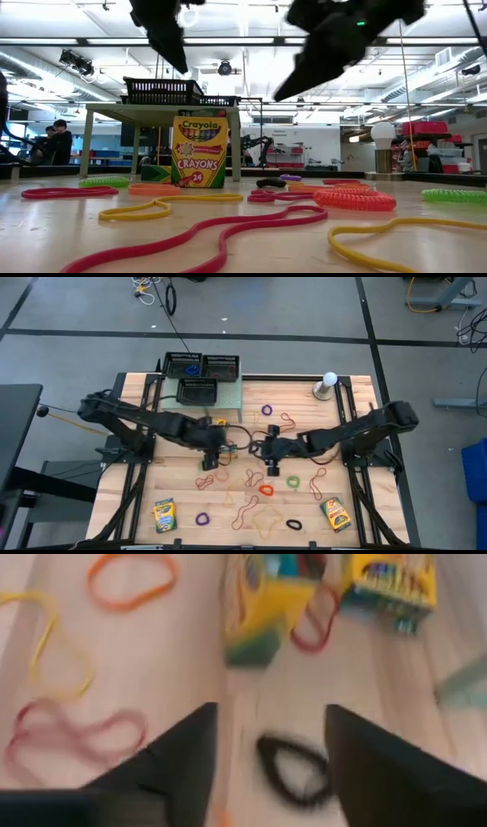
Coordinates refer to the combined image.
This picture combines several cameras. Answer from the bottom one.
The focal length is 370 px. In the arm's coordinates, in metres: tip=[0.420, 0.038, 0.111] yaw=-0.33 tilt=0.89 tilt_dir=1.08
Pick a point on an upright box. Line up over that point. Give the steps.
Upright box: at (269, 574)
Spot straight below the gripper: (219, 789)
Gap right in the image ≈ 0.006 m
Gap up in the image ≈ 0.080 m
Image right, in the arm's axes = (cos(yaw), sin(yaw)) = (cos(-0.33), sin(-0.33)) = (0.946, -0.324)
Image up, in the arm's axes = (-sin(yaw), cos(yaw)) = (0.324, 0.946)
Move = gap right × image right + gap up × image up = 0.006 × (0.946, -0.324) + 0.080 × (0.324, 0.946) = (0.032, 0.074) m
Target = tip + move = (0.420, 0.038) + (0.032, 0.074) = (0.452, 0.112) m
Distance to move = √(0.032² + 0.074²) = 0.081 m
Lined up before moving (within 0.02 m)? 0.081 ≥ 0.02, so no
